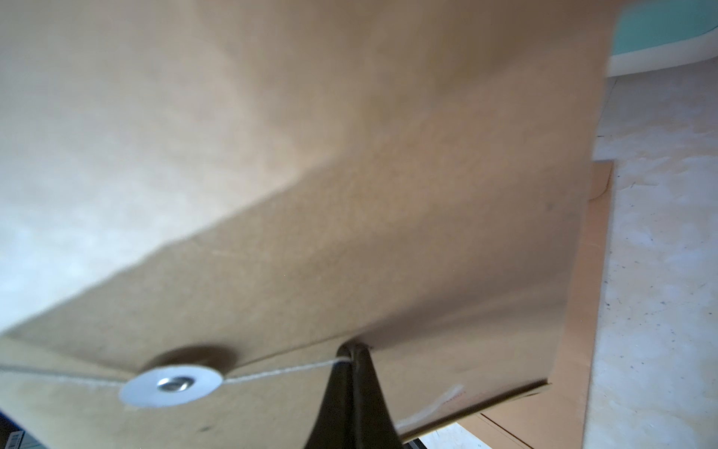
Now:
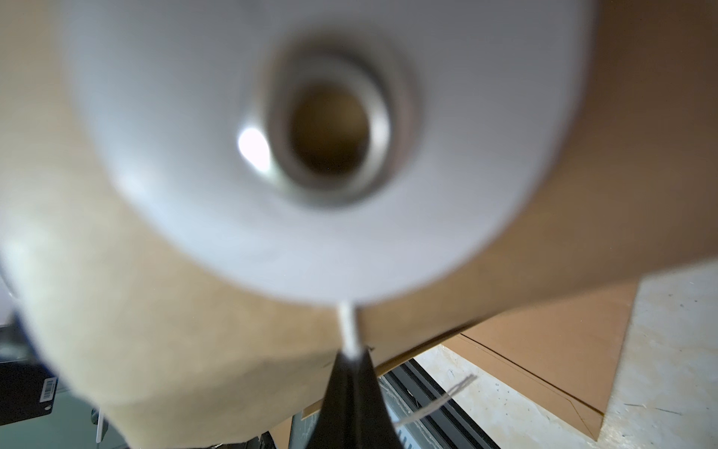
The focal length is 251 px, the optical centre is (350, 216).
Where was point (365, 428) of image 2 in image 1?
on the gripper
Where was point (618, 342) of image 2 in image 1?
[583, 401]
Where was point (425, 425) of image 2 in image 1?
out of view
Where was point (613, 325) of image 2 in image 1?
[577, 384]
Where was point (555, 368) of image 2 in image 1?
[531, 428]
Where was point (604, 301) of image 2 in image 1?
[567, 360]
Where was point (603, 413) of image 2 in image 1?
out of view
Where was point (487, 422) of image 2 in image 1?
out of view
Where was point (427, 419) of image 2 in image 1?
out of view
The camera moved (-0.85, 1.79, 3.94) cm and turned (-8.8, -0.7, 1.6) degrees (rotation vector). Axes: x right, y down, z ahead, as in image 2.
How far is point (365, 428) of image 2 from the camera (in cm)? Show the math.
Match in image 1: it moves with the camera, so can't triangulate
Depth by eye ≈ 5.9 cm
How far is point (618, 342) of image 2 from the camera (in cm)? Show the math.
Match in image 1: (583, 401)
Lens distortion: small, but non-square pixels can throw off triangulation
Depth by eye ≈ 24.0 cm
